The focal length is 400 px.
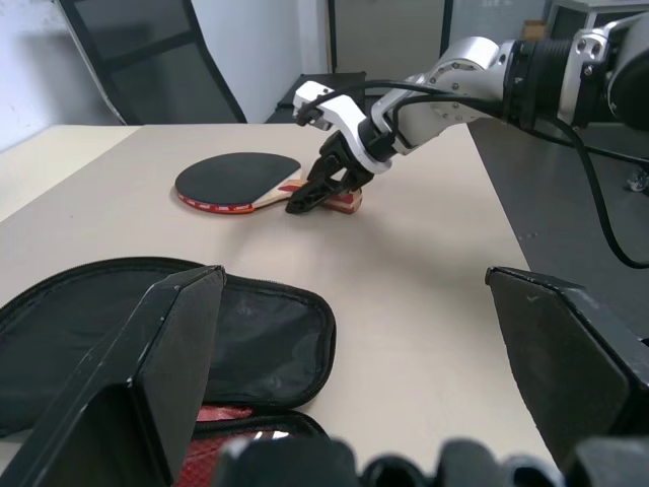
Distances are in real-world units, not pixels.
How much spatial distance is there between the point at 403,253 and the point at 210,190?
0.828 ft

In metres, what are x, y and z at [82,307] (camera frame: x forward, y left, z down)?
(0.334, 0.203, 0.052)

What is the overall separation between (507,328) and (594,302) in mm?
24

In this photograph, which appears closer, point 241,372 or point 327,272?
point 241,372

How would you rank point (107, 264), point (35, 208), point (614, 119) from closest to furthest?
point (614, 119), point (107, 264), point (35, 208)

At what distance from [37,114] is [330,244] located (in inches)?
30.41

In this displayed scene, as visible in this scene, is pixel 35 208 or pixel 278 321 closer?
pixel 278 321

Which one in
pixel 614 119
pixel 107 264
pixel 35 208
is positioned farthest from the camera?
pixel 35 208

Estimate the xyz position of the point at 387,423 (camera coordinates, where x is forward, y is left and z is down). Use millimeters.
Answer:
(253, -40, 112)

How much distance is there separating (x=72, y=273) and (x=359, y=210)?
11.68 inches

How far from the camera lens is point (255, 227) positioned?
447 millimetres

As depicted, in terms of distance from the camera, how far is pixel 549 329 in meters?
0.077

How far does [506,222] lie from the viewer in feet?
1.376

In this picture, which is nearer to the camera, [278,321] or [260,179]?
[278,321]

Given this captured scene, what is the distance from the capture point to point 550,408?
0.076 m

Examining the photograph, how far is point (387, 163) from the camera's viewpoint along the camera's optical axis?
1.352 ft

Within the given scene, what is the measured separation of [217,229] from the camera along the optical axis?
1.459 ft

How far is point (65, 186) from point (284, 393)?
19.19 inches

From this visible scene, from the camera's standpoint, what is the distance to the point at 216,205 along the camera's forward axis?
0.465 m

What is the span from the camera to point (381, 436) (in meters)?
0.246

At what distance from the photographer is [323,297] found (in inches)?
13.78

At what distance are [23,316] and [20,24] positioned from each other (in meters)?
0.763

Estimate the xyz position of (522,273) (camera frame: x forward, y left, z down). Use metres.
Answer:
(0.093, -0.046, 0.006)
